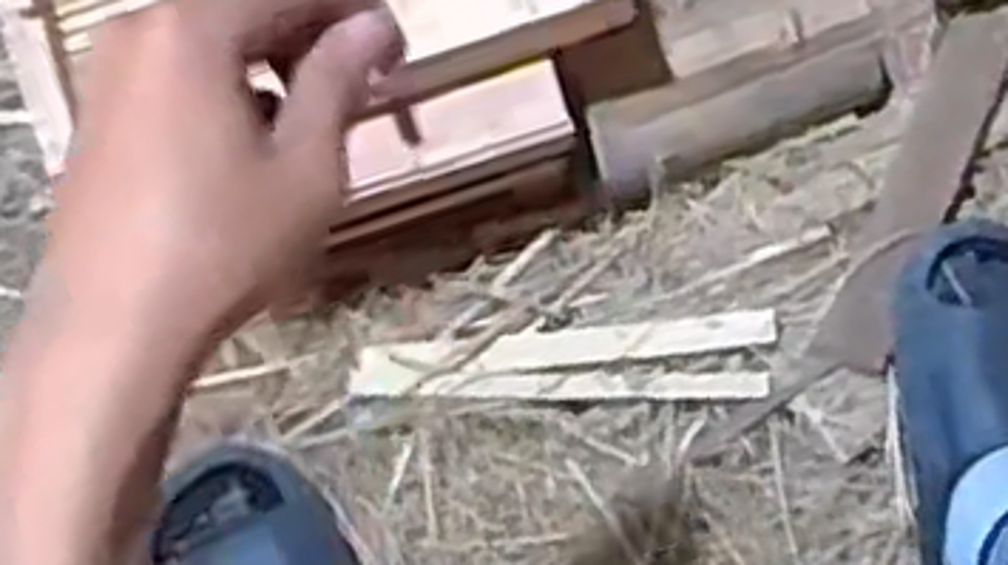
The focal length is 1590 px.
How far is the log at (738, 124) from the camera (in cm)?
91.5
